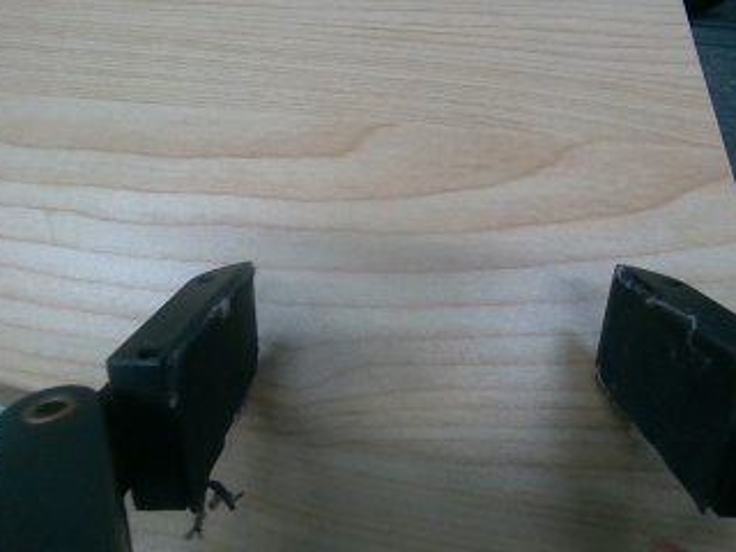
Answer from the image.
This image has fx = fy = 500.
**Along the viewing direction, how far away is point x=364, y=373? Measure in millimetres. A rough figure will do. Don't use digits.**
one hundred four millimetres

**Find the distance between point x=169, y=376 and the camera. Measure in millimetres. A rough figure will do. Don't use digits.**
sixty-one millimetres

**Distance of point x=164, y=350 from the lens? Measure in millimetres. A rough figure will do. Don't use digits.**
sixty-two millimetres

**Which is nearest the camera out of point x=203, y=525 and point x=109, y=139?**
point x=203, y=525

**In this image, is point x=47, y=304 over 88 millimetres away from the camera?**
yes

